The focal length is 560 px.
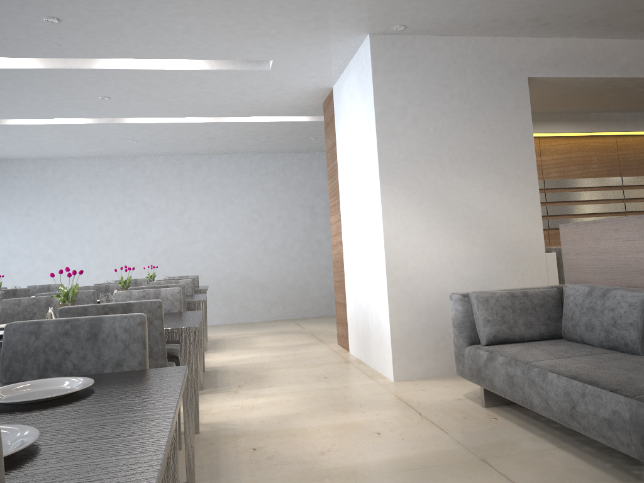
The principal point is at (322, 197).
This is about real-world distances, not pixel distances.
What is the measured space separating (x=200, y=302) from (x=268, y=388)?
0.77 meters

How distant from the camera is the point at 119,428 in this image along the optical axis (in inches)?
34.9

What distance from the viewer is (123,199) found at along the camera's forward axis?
7.99 metres

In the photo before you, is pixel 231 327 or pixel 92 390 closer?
pixel 92 390

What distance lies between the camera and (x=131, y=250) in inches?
312

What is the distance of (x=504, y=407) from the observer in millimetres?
3081

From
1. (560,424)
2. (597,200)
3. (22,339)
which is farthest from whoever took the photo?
(597,200)

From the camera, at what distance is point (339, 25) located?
392 centimetres

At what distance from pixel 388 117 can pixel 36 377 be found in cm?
306

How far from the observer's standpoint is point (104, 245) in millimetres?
7867

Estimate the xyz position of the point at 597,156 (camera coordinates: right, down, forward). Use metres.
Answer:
(2.88, -0.43, 5.82)

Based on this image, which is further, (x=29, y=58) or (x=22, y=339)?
(x=29, y=58)

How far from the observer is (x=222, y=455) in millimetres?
2585

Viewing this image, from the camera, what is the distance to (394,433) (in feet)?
9.04

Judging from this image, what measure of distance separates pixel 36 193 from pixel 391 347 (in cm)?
605

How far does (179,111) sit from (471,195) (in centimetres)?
326

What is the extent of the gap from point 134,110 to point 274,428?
389 centimetres

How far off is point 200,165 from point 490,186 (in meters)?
5.14

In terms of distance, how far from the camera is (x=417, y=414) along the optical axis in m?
3.04

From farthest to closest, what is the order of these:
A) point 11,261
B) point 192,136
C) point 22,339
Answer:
point 11,261
point 192,136
point 22,339

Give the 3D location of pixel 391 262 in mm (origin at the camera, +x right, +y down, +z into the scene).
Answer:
(492, 459, 3935)

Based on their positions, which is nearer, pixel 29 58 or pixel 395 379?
pixel 395 379

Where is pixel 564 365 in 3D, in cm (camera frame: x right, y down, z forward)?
(108, 74, 247)
